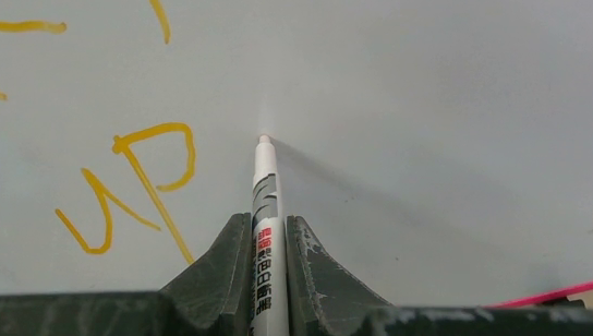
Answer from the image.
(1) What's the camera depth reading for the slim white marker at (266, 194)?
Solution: 148 millimetres
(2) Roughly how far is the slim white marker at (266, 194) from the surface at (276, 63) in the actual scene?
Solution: 57 millimetres
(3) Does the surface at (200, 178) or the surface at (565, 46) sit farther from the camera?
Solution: the surface at (200, 178)
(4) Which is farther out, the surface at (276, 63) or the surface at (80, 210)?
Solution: the surface at (80, 210)
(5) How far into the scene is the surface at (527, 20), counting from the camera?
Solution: 174 millimetres
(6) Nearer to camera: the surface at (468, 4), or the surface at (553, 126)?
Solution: the surface at (468, 4)
